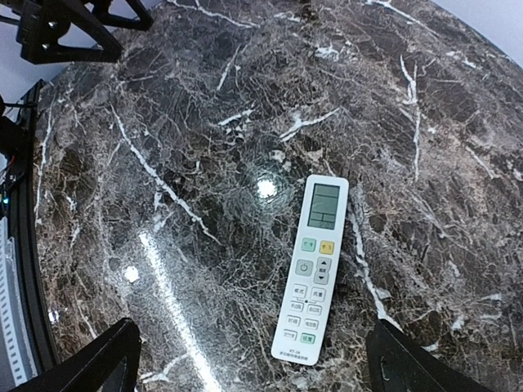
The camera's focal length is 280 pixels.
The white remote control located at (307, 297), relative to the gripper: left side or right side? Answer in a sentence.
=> The white remote control lies to the gripper's right.
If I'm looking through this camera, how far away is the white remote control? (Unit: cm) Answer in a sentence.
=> From where the picture was taken, the white remote control is about 19.3 cm away.
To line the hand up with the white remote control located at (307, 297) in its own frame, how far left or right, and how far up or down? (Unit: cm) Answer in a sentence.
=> The alignment correction needed for the white remote control located at (307, 297) in the end effector's frame is 3.9 cm to the right and 6.3 cm down.
